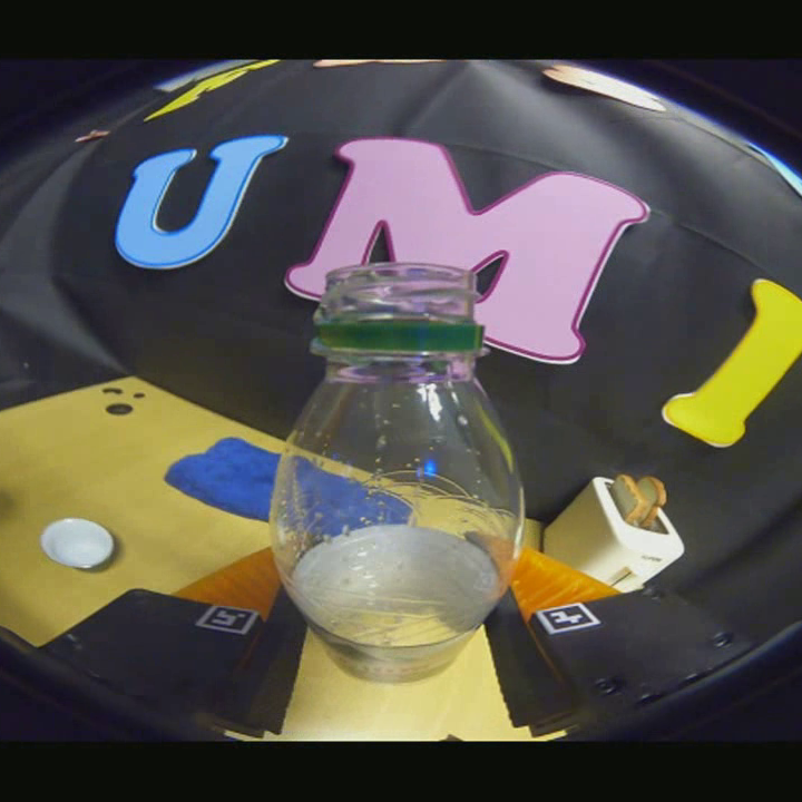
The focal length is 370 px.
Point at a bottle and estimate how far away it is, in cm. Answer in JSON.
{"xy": [395, 505], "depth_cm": 7.8}
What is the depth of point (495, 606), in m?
0.095
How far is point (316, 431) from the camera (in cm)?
8.3
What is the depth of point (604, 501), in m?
0.437
